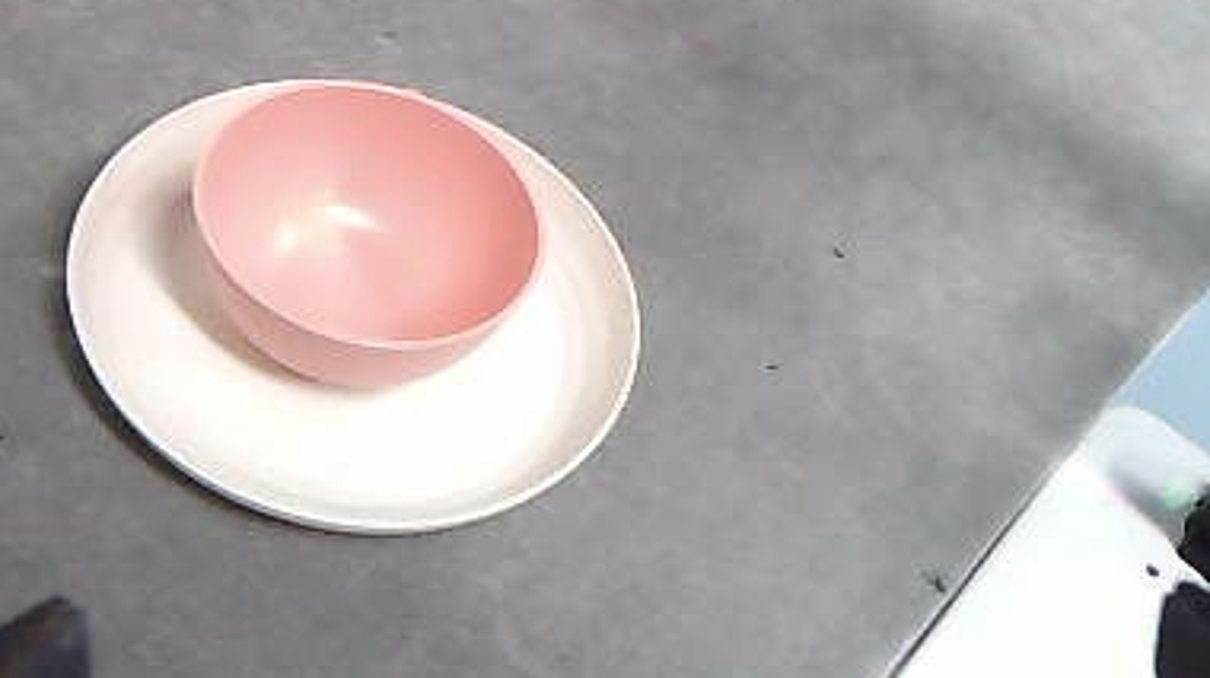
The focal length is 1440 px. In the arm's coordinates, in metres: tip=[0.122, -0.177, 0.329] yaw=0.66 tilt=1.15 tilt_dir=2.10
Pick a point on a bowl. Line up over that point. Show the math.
Bowl: at (370, 224)
Going straight down, the gripper lands: below the image
Error right in the image ≈ -0.021 m
Error up in the image ≈ 0.335 m
Image right, in the arm's axes = (cos(yaw), sin(yaw)) = (cos(0.66), sin(0.66)) = (0.790, 0.613)
Image up, in the arm's axes = (-sin(yaw), cos(yaw)) = (-0.613, 0.790)
Move = error right · image right + error up · image up = -0.021 · (0.790, 0.613) + 0.335 · (-0.613, 0.790) = (-0.222, 0.252) m
Goal = tip + move = (0.122, -0.177) + (-0.222, 0.252) = (-0.100, 0.075) m
Distance to move = √((-0.222)² + 0.252²) = 0.336 m
Lined up to begin with (within 0.02 m)? 0.336 ≥ 0.02, so no
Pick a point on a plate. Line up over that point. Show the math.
Plate: at (421, 463)
Going straight down, the gripper lands: below the image
Error right in the image ≈ 0.011 m
Error up in the image ≈ 0.241 m
Image right, in the arm's axes = (cos(yaw), sin(yaw)) = (cos(0.66), sin(0.66)) = (0.790, 0.613)
Image up, in the arm's axes = (-sin(yaw), cos(yaw)) = (-0.613, 0.790)
Move = error right · image right + error up · image up = 0.011 · (0.790, 0.613) + 0.241 · (-0.613, 0.790) = (-0.139, 0.197) m
Goal = tip + move = (0.122, -0.177) + (-0.139, 0.197) = (-0.017, 0.020) m
Distance to move = √((-0.139)² + 0.197²) = 0.241 m
Lined up to begin with (within 0.02 m)? 0.241 ≥ 0.02, so no
